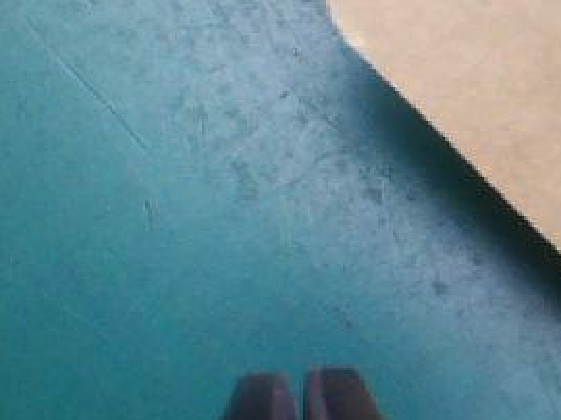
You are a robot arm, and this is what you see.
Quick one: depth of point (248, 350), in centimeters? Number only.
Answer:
27.4
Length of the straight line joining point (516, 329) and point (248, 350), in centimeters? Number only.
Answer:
7.1
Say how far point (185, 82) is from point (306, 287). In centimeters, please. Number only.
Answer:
6.5
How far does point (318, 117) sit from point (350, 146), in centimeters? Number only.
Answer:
1.2
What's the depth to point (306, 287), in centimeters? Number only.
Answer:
27.4
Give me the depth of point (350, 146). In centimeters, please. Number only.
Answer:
27.6
